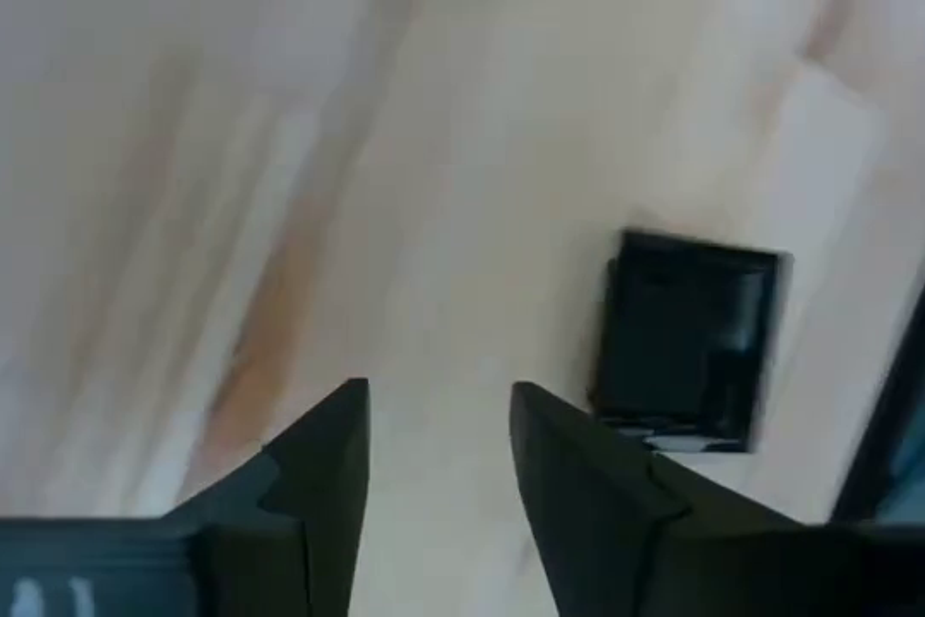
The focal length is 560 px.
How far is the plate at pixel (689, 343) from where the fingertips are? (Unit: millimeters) Looks like 99 millimeters.
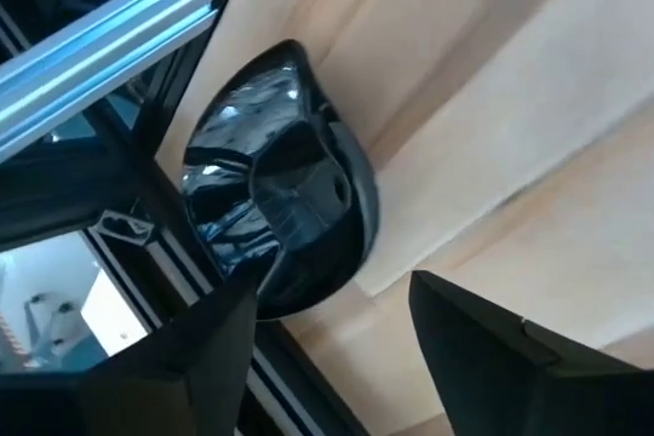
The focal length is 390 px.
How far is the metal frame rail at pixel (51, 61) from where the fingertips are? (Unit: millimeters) Looks like 136 millimeters.
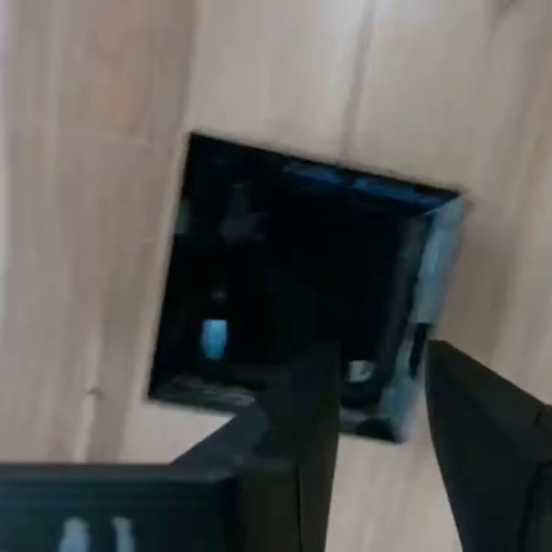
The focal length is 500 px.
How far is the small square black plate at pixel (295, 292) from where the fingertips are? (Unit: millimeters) Looks like 32 millimeters.
